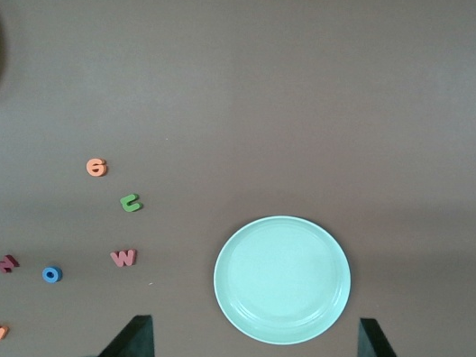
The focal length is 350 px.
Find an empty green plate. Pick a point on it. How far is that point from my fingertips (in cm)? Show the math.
Where the fingertips would meet: pixel (258, 325), depth ≈ 16.4 cm
Empty green plate: pixel (281, 280), depth ≈ 52.4 cm
Forward = object depth - fingertip depth = 52.4 - 16.4 = 36.0 cm
Right of the fingertips ≈ 1.1 cm
Down from the fingertips ≈ 6.3 cm
Distance = √(forward² + right² + down²) = √(36.0² + 1.1² + 6.3²) = 36.6 cm
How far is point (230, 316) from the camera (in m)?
0.521
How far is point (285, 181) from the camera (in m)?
0.502
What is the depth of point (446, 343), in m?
0.538
